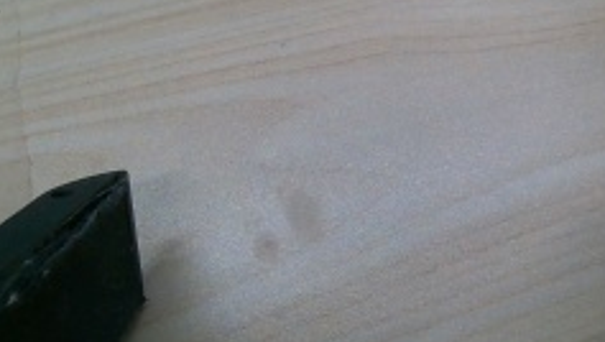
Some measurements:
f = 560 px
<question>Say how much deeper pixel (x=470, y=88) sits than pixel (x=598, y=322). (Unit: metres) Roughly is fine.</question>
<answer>0.02 m</answer>
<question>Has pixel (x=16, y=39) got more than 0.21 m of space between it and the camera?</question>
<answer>No</answer>
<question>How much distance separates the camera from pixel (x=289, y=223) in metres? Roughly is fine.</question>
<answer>0.10 m</answer>
